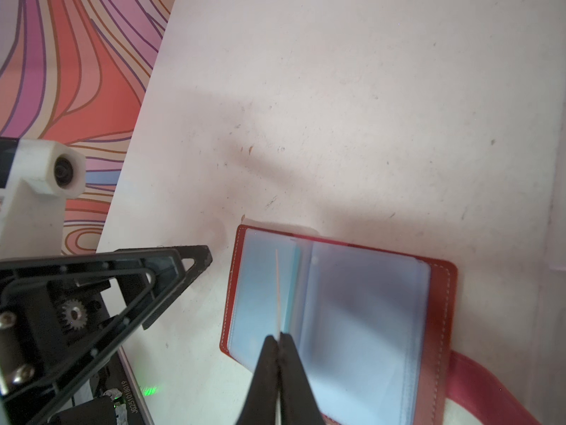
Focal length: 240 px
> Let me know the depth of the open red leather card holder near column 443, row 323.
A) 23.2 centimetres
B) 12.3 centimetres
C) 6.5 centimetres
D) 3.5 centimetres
B
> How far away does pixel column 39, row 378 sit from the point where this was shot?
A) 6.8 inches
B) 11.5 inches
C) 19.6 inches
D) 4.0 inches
D
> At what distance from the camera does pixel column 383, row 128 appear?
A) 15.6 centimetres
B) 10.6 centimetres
A
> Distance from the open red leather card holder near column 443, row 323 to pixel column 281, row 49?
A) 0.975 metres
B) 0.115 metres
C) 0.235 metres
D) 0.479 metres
C
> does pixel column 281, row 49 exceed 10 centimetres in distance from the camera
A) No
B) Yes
B
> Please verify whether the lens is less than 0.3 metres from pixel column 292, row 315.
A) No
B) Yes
B
